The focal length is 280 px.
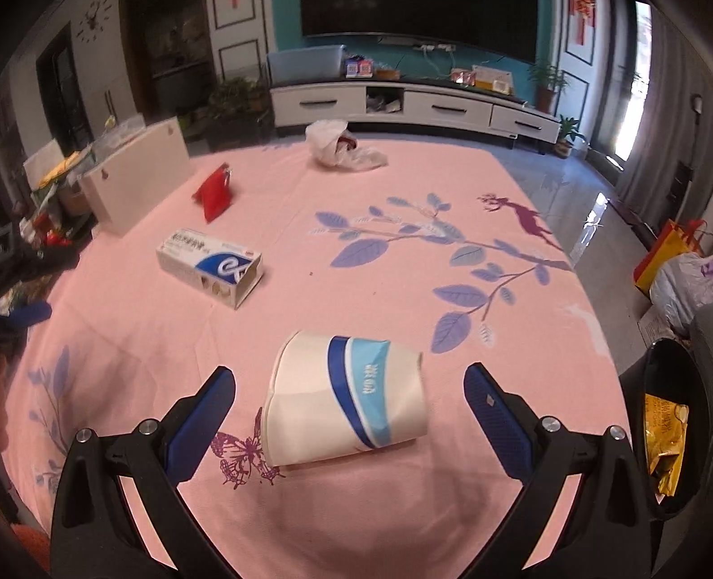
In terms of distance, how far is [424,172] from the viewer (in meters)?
0.369

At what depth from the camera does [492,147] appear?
1.558m

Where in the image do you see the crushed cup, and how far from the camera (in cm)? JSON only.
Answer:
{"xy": [345, 400], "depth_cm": 13.5}

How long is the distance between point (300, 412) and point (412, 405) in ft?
0.185

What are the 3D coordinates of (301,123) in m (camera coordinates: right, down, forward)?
(-0.357, -1.094, 1.572)

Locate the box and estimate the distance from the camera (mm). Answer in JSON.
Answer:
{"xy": [210, 262], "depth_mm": 225}

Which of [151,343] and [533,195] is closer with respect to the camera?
[151,343]

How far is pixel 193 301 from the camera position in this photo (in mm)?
225

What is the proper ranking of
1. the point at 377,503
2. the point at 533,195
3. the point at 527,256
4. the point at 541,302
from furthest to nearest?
the point at 533,195
the point at 527,256
the point at 541,302
the point at 377,503

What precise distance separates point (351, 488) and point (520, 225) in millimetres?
324

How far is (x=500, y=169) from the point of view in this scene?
1.292 feet

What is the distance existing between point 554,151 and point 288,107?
6.718ft

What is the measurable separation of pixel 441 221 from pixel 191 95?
3.636 metres

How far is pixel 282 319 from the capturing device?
0.213m

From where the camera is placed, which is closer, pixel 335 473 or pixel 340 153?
pixel 335 473

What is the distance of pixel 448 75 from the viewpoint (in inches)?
56.38

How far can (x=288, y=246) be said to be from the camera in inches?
10.59

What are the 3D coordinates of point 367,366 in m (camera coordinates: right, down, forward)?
(0.006, 0.043, 0.150)

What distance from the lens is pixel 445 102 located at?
1408mm
